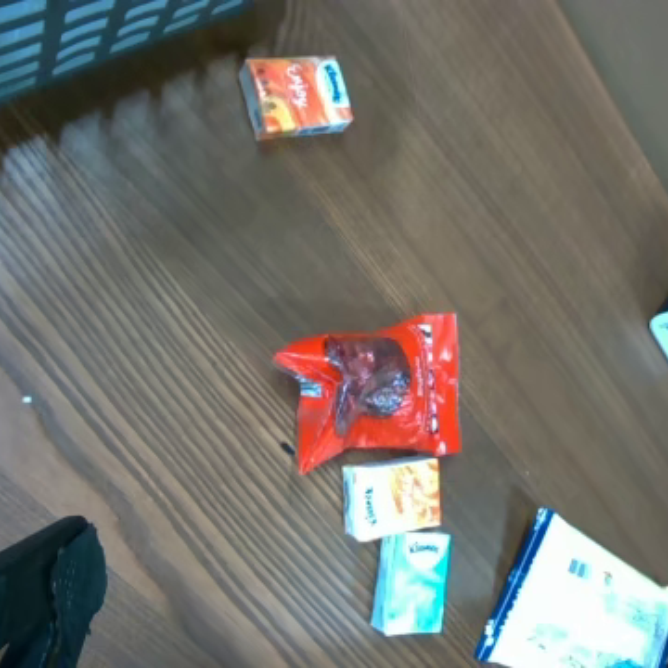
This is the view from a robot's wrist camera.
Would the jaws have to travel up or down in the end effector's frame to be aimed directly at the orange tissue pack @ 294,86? Move up.
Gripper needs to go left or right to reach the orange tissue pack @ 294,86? From what I can see, left.
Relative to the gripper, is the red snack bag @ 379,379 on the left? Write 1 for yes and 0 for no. 1
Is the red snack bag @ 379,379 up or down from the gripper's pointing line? Go down.
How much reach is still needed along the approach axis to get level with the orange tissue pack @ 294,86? Estimated 40 cm.
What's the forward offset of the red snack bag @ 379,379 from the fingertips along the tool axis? Around 30 cm forward.
